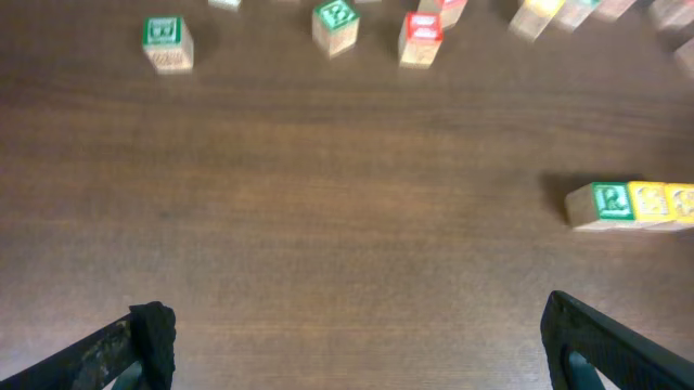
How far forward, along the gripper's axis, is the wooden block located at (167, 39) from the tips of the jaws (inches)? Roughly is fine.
approx. 9 inches
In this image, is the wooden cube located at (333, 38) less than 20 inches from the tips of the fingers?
yes
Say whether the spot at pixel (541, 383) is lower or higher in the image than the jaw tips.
lower
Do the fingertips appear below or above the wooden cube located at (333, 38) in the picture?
below
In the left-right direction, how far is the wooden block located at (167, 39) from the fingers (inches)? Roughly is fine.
left by 6 inches
